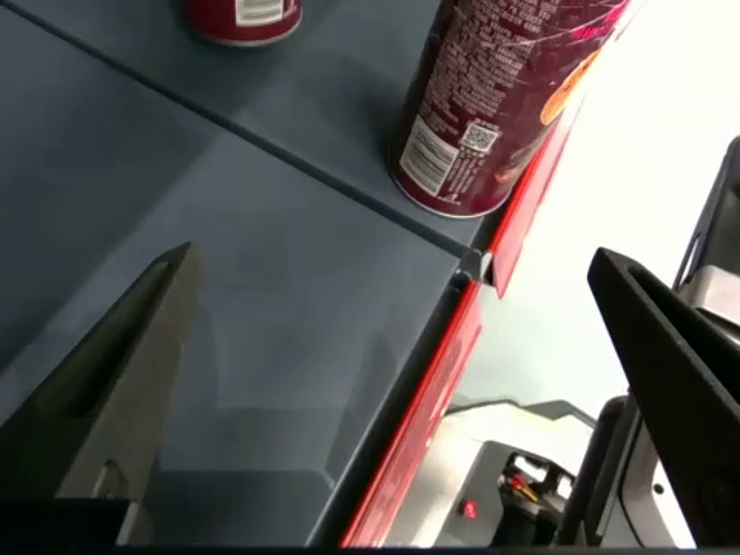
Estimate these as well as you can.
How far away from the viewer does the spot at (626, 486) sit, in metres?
about 0.385 m
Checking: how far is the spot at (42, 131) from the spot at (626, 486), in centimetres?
about 43.9 cm
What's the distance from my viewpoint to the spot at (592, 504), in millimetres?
about 401 mm
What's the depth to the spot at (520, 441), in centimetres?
about 103.0 cm
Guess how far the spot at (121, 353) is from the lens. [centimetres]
about 8.9 cm
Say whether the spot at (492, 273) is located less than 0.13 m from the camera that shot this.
no
